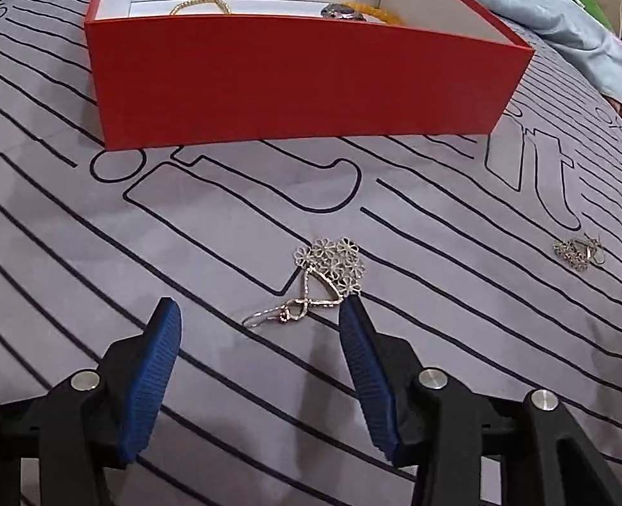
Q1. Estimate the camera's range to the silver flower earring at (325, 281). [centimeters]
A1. Roughly 14.9 centimeters.

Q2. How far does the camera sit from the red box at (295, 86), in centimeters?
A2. Around 15.6 centimeters.

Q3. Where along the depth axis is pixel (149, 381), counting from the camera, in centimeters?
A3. It's 8.5 centimeters away.

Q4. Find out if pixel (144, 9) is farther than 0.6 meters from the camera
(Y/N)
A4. N

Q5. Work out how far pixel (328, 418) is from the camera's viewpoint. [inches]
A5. The camera is 4.8 inches from pixel (328, 418).

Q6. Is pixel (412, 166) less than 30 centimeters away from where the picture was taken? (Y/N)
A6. Y

